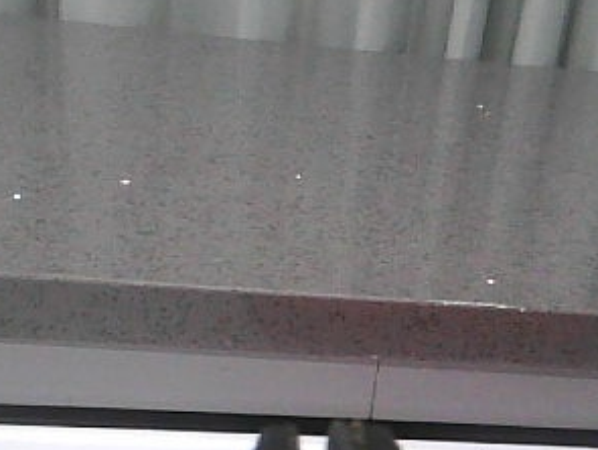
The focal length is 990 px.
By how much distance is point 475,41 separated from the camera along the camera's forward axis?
109.3 centimetres

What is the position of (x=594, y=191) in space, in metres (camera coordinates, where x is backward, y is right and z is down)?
(-0.771, 0.231, -0.026)

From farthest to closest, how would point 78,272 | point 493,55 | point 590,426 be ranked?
point 493,55
point 590,426
point 78,272

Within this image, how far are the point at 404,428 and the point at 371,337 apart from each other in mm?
73

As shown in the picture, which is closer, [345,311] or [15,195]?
[345,311]

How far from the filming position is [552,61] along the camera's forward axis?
1.12 metres

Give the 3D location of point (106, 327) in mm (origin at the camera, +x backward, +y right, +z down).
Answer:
(-562, -108, 58)

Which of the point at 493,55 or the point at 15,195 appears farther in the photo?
the point at 493,55

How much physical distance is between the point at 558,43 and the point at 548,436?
615 millimetres

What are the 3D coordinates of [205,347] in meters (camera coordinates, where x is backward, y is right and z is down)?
(-0.570, -0.054, 0.071)

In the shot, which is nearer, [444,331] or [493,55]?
[444,331]

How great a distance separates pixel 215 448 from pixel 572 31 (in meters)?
0.73

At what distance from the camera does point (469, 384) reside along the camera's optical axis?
589 mm

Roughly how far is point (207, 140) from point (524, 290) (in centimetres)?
30.6

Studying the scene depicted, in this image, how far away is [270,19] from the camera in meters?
1.09

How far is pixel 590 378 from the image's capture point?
1.931 ft

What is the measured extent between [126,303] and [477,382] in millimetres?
212

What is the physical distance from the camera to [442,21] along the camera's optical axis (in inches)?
43.22

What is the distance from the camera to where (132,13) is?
109.7 cm

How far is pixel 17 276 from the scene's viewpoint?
547mm

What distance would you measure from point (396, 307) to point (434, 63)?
23.85 inches

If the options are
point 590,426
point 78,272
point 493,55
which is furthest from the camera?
point 493,55

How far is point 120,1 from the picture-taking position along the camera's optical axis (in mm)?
1083
